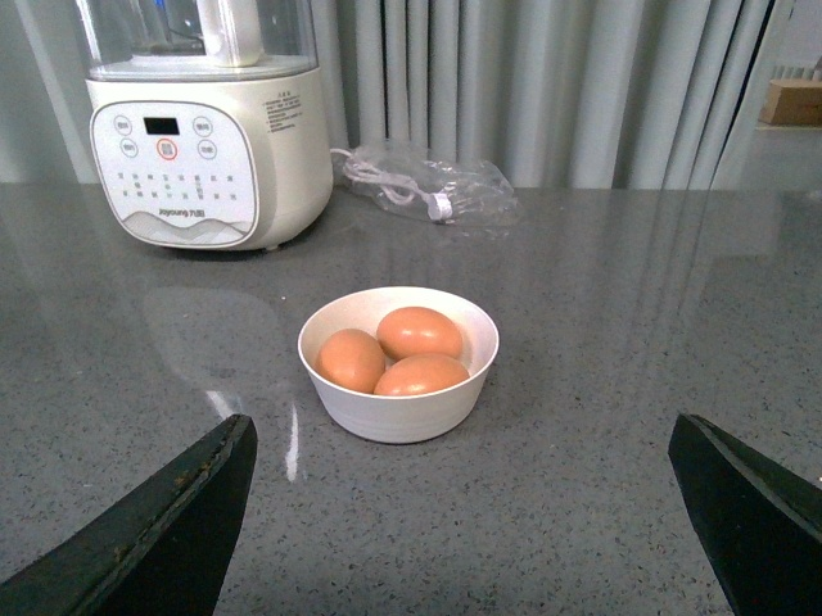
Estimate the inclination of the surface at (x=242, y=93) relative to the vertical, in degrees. about 11°
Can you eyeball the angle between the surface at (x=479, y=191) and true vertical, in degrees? about 37°
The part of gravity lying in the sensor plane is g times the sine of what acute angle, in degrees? about 60°
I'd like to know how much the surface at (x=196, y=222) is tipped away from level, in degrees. about 89°
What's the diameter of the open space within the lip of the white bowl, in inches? about 4.3 in
